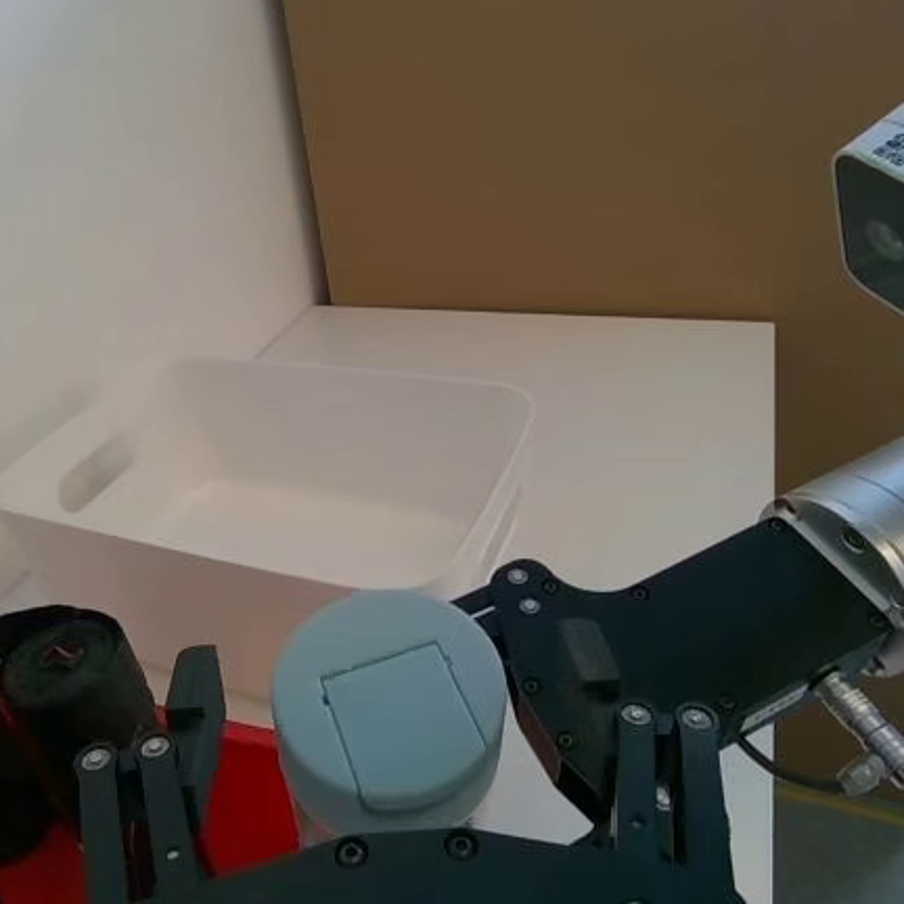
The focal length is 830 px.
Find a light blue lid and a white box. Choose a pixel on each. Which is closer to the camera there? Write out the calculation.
Light blue lid: pixel (390, 679), depth ≈ 17.3 cm
White box: pixel (206, 507), depth ≈ 63.3 cm
Depths: 17.3 < 63.3
Answer: light blue lid
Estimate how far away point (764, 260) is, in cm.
75.3
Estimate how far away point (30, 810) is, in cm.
39.2
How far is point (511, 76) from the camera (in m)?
0.76
